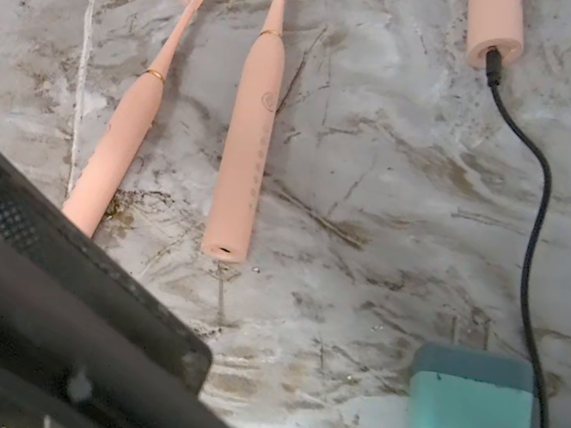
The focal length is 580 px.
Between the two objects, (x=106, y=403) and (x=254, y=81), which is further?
(x=254, y=81)

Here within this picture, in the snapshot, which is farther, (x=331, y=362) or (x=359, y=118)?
(x=359, y=118)

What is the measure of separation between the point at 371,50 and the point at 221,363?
0.651 ft

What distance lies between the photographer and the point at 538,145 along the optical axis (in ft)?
1.216

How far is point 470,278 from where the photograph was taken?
339 mm

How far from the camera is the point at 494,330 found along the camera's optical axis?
32.9cm

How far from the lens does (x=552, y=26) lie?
1.315 feet

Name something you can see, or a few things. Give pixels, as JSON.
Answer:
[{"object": "black cable", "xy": [531, 271]}]

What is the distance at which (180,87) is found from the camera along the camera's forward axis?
0.383 metres

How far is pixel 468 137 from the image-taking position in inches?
14.60

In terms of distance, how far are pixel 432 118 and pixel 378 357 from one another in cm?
13.2

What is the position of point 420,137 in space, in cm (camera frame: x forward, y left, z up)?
(37.0, -6.5, 3.8)

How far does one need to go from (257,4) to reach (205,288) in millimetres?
186

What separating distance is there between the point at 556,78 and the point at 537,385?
6.16 inches

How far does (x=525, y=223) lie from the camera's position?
13.87 inches

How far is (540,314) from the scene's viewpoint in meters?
0.334

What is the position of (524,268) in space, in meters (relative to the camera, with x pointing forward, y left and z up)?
(0.333, -0.102, -0.025)

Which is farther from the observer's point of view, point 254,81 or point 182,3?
point 182,3
